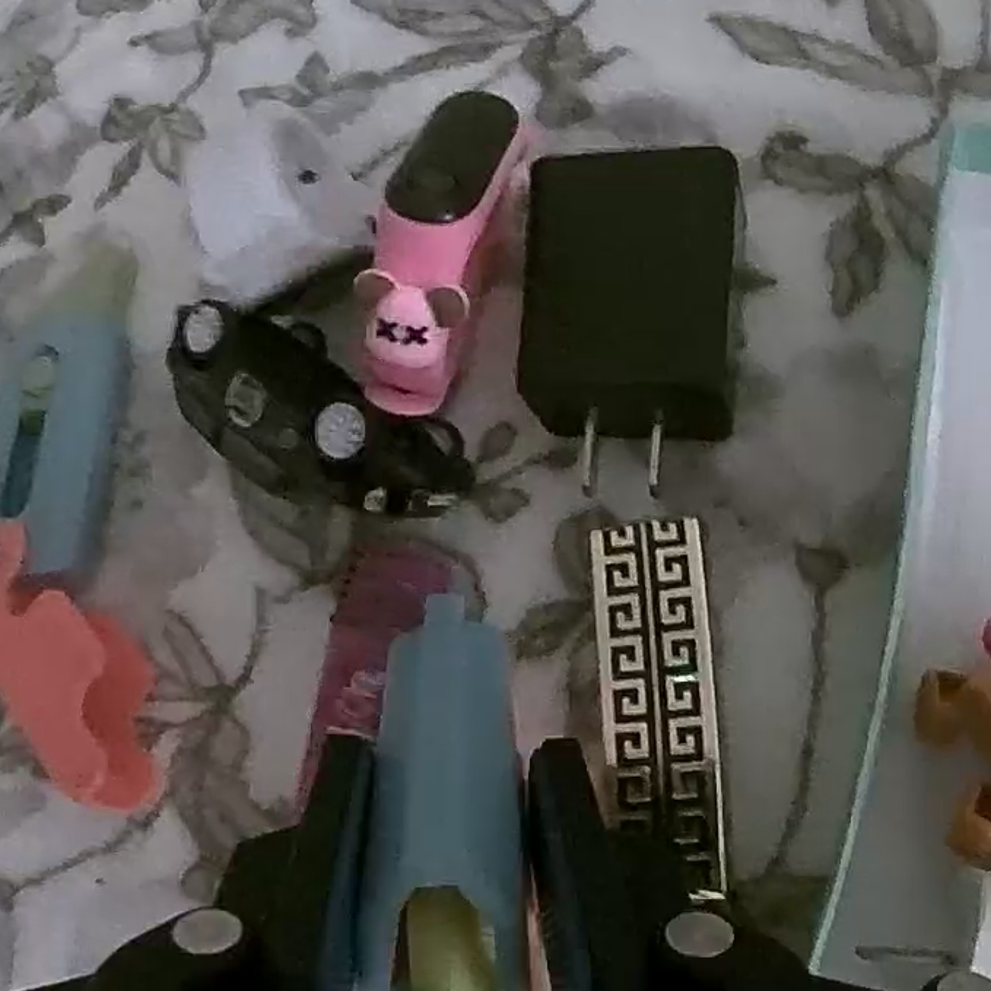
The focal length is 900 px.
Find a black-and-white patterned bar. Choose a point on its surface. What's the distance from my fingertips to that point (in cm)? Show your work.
Where the fingertips would meet: at (447, 774), depth ~ 12.9 cm
Black-and-white patterned bar: at (654, 667), depth ~ 14.4 cm
Ahead = object depth - fingertip depth = 14.4 - 12.9 = 1.5 cm
Right of the fingertips ~ 3.4 cm
Down from the fingertips ~ -1.3 cm
Total distance = sqrt(ahead**2 + right**2 + down**2) = sqrt(1.5**2 + 3.4**2 + (-1.3)**2) = 3.9 cm
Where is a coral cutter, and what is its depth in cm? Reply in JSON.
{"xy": [53, 682], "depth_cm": 17.5}
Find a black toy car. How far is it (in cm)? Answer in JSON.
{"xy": [308, 412], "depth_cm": 16.6}
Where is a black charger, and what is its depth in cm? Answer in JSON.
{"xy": [629, 295], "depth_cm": 15.3}
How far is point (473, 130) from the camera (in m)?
0.15
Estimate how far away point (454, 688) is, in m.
0.12
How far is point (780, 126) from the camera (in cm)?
18.3
